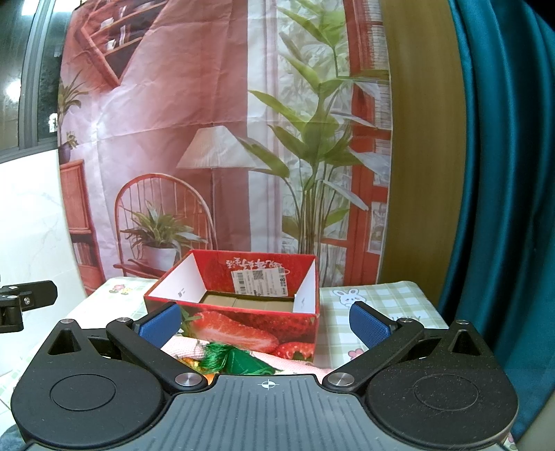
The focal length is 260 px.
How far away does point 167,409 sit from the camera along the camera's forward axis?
4.6 centimetres

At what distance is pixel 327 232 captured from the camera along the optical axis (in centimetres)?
72.8

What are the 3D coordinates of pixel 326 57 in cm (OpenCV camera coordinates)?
(16.6, -49.7, 55.5)

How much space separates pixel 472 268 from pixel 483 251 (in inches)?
2.10

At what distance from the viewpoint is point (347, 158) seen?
64.7 centimetres

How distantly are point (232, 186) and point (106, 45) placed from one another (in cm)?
78.0

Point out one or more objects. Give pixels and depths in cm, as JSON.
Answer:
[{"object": "box", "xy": [242, 323], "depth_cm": 40.5}]

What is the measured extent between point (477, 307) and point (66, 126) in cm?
147.1

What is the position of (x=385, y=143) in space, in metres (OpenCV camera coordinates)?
(0.324, -0.267, 0.607)

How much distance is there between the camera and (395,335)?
0.249ft

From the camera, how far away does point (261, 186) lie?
0.722 metres

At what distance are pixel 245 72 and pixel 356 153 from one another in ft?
1.243

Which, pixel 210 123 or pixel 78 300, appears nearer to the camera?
pixel 210 123

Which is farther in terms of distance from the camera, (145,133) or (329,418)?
(145,133)

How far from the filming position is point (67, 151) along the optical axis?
80.3 cm

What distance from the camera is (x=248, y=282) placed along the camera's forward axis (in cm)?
63.7

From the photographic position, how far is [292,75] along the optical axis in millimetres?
594

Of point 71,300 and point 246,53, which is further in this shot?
point 71,300
